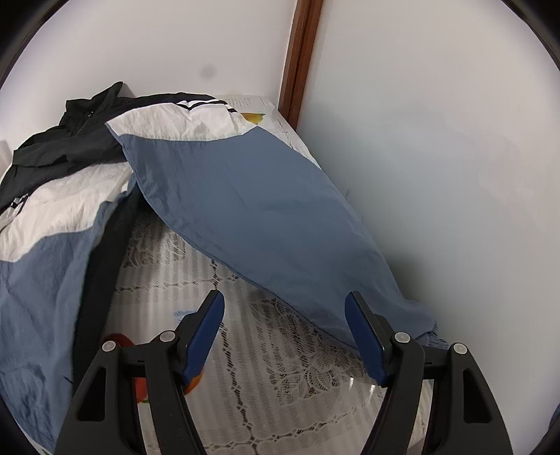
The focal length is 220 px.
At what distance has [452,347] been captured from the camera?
6.1 centimetres

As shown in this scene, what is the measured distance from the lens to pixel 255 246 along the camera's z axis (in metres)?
0.169

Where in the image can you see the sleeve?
(266, 217)

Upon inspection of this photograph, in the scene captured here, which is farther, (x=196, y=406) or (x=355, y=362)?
(x=355, y=362)

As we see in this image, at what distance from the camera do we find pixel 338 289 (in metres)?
0.152

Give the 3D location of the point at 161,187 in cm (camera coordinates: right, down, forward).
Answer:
(-11.1, -4.7, 17.3)

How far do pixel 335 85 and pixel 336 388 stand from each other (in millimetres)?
449

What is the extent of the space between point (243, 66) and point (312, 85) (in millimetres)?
180

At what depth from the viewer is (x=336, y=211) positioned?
0.205m

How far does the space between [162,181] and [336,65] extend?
371mm

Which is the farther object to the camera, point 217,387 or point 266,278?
point 266,278

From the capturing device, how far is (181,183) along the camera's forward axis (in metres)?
0.189

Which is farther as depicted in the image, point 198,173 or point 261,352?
point 198,173

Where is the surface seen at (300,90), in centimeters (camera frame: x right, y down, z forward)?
(4.2, -36.7, 44.5)

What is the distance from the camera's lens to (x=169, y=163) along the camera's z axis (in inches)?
7.64

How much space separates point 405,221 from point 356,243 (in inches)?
4.76

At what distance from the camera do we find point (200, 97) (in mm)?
338

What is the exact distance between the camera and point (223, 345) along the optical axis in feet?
0.416
